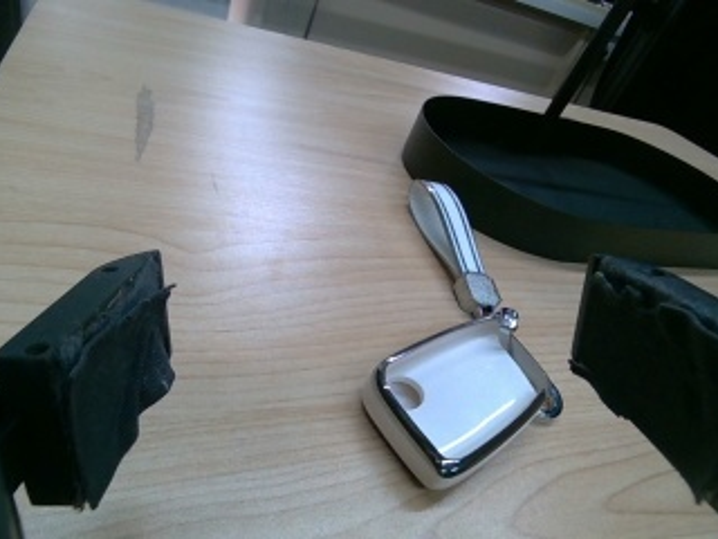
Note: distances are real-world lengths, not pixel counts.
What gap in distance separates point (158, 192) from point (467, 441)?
158 mm

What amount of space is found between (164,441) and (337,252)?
0.379ft

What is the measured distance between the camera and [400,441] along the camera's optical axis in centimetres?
14.4

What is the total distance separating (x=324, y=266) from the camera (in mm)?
208

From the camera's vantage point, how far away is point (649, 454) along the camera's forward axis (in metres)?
0.188

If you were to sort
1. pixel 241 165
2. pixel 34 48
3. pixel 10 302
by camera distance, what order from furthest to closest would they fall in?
pixel 34 48, pixel 241 165, pixel 10 302

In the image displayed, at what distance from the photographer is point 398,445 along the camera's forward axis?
0.145m

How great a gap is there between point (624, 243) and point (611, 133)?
199 mm

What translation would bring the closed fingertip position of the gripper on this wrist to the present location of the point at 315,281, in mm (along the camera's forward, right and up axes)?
(86, -20, -3)

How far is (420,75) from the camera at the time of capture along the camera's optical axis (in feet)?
1.734

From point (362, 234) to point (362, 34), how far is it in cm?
125.7

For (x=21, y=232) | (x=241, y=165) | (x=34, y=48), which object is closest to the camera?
(x=21, y=232)

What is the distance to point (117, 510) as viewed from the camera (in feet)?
0.356

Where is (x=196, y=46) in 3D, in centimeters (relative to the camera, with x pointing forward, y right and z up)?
(36.8, -12.7, 17.3)

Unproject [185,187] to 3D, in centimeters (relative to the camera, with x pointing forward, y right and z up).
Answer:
(21.6, -7.9, 3.7)

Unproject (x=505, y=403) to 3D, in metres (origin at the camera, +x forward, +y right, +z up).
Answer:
(0.164, 0.048, -0.044)

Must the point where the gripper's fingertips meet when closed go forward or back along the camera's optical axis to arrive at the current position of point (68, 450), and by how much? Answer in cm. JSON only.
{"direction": "back", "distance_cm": 4.9}

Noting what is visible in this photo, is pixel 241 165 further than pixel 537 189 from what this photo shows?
No

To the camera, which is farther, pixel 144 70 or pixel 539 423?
pixel 144 70

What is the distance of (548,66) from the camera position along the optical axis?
58.60 inches

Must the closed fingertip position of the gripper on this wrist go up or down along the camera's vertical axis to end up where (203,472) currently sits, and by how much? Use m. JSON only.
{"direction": "down", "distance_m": 0.050}

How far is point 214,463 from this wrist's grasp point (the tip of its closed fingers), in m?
0.065

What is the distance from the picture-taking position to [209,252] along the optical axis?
0.189m

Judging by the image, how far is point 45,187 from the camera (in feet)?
0.602

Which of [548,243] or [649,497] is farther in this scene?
[548,243]

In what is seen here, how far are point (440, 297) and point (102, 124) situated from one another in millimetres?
185

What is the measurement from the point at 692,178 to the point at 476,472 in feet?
1.345
